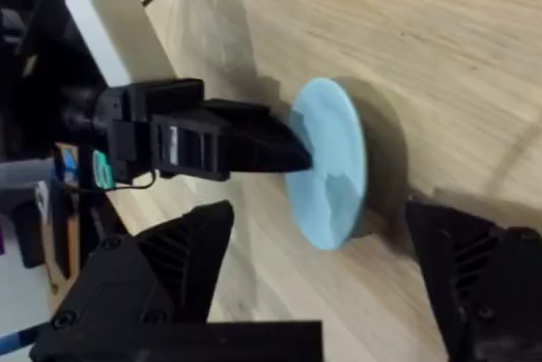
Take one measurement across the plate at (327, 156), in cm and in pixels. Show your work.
Real size ≈ 11.0 cm
Edge pixels: (322, 248), (331, 80)
Apparent size = √((331 − 322)² + (248 − 80)²) = 168 px
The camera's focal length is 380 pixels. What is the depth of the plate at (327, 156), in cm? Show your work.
Depth = focal length × real size / apparent size = 380 × 11.0 / 168 = 24.9 cm
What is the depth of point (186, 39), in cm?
40.6
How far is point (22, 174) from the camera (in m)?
1.146
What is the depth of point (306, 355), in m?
0.099
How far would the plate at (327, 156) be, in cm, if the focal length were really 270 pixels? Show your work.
Depth = focal length × real size / apparent size = 270 × 11.0 / 168 = 17.7 cm
